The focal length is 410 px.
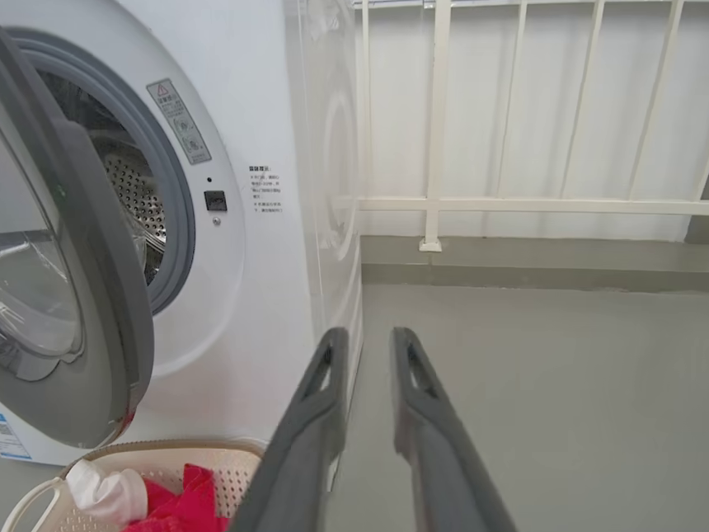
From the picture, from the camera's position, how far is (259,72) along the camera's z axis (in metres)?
0.345

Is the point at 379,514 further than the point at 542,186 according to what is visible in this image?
No

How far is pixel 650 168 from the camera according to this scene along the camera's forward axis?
3.717ft

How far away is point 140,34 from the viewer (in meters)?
0.353

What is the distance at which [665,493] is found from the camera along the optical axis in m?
0.555

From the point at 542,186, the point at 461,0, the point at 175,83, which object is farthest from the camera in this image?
the point at 542,186

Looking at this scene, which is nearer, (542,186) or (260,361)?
(260,361)

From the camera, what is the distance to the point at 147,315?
0.965ft

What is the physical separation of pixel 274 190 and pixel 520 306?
0.845 m

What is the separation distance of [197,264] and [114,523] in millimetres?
345

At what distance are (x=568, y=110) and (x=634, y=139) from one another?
0.676ft

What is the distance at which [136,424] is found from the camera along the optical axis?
552 mm

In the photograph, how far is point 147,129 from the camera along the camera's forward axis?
0.393 m

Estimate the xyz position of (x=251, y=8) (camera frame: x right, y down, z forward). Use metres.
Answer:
(-0.084, -0.209, 0.326)

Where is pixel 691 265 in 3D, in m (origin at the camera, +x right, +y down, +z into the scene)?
(0.915, -0.002, 1.075)

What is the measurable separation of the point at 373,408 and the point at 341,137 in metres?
0.475

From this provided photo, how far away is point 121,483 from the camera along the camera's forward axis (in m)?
0.488

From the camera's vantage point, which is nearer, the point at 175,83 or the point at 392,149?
the point at 175,83

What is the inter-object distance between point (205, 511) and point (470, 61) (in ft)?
3.800

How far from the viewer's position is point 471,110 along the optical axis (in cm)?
113.5

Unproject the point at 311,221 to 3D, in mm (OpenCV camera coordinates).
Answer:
(-47, -46, 425)

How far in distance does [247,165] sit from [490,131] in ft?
3.131

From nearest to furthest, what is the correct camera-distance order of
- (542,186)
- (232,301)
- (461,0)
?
(232,301), (461,0), (542,186)
